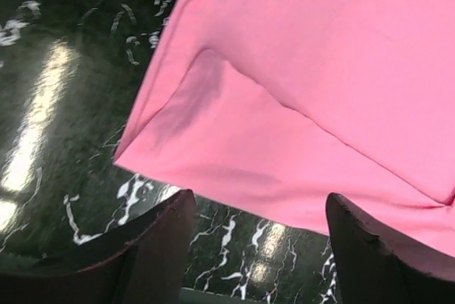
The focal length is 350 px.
<question>How far must the end effector move forward until its tips are level with the pink cloth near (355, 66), in cm?</question>
<answer>22.5 cm or so.</answer>
<question>The pink cloth sideways from the fingers: how far, in cm?</question>
<answer>Approximately 9.6 cm to the right.</answer>
